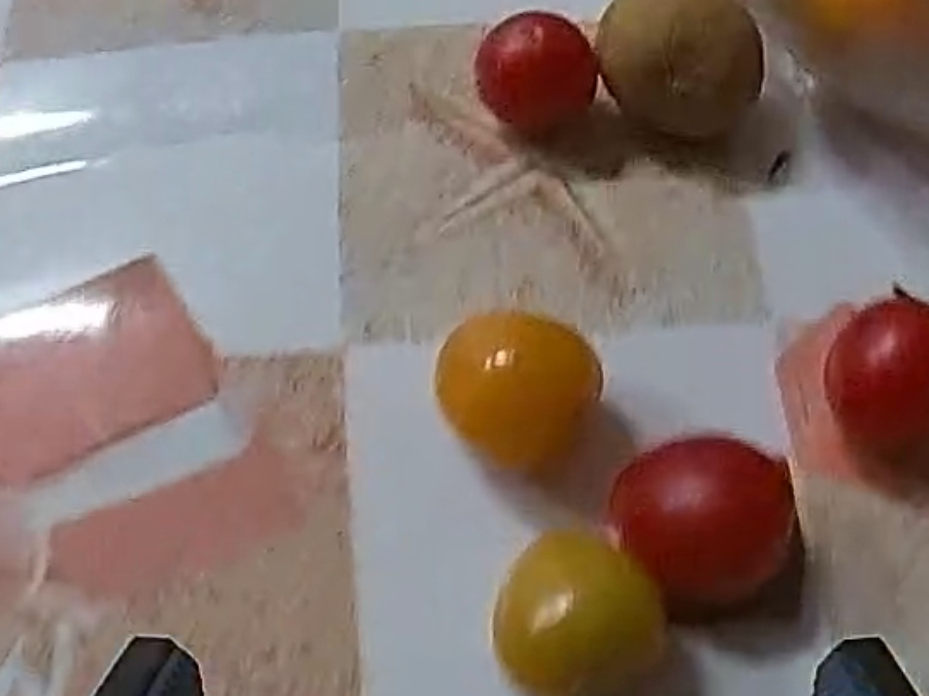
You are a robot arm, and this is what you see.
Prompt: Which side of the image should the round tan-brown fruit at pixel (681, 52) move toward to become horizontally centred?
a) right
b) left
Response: b

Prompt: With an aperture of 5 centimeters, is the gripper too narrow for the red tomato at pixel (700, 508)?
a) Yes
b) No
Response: b

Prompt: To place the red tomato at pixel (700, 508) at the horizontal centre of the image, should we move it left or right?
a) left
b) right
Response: a

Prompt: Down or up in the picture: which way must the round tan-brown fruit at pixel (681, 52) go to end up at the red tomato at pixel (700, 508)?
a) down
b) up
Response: a

